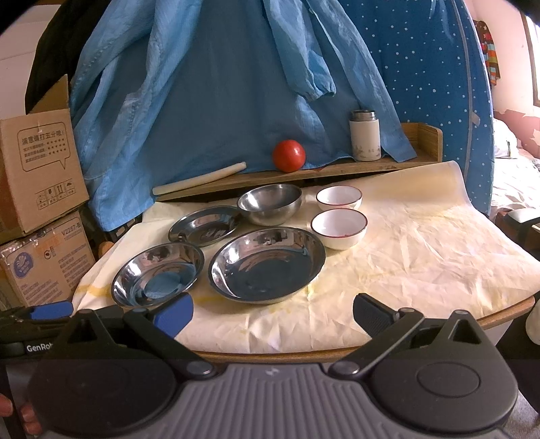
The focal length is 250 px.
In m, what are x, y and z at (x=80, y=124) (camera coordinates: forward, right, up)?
(0.334, -0.369, 0.204)

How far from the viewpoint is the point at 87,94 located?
33.3 centimetres

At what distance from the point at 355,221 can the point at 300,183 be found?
20.9 cm

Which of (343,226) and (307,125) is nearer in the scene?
(343,226)

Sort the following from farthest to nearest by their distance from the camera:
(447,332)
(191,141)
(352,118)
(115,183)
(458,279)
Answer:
(191,141)
(352,118)
(115,183)
(458,279)
(447,332)

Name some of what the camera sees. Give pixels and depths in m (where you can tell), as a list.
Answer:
- deep steel bowl (270, 203)
- white thermos cup (365, 135): 0.472 m
- red tomato (289, 155): 0.495 m

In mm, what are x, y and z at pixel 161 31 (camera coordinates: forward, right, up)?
(285, -190, 338)

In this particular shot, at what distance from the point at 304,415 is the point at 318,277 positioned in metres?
0.29

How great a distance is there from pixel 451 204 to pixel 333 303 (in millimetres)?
348

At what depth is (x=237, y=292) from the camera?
32.3 centimetres

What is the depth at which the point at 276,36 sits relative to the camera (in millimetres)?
353

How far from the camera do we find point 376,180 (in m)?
0.49

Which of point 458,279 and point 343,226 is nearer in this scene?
point 458,279

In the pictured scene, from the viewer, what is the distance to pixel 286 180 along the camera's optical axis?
517 mm

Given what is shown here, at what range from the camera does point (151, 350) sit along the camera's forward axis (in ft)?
0.20

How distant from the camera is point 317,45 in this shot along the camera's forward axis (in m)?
0.41

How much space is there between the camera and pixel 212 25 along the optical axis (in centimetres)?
39.6

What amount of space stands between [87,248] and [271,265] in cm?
38.7
